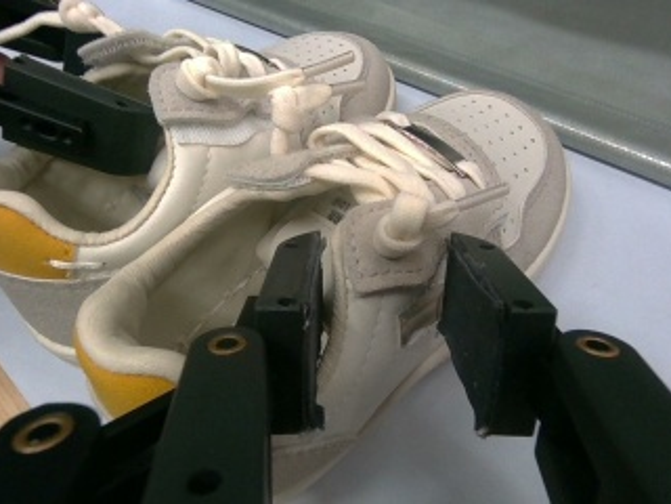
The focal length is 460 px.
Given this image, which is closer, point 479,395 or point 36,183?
point 479,395

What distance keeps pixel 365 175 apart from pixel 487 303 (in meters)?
0.042

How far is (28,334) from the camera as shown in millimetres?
165

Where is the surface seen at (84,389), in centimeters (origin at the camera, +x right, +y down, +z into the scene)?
(-8.0, 4.4, 14.6)

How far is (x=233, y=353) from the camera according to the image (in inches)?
2.62

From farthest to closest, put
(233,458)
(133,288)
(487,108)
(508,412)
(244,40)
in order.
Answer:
(244,40), (487,108), (133,288), (508,412), (233,458)

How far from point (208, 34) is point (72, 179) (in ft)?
0.533

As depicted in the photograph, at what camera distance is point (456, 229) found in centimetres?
10.8

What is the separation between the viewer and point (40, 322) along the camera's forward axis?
0.127 m

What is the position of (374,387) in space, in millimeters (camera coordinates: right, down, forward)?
(8, 29, 96)

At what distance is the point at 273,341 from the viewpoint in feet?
0.239

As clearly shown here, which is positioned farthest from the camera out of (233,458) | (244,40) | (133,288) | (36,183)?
(244,40)

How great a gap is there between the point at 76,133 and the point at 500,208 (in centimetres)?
11.1

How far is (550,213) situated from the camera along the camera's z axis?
136 millimetres

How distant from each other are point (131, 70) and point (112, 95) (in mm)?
51

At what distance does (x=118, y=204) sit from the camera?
13.9cm

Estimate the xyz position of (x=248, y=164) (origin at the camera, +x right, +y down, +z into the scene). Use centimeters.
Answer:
(-2.3, -2.3, 12.0)

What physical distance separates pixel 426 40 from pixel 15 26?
17.4 cm

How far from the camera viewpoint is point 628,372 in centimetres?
6.1

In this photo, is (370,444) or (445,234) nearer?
(445,234)

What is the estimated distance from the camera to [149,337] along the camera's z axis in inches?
4.17

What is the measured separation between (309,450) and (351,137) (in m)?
0.071

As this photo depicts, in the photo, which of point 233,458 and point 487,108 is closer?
point 233,458
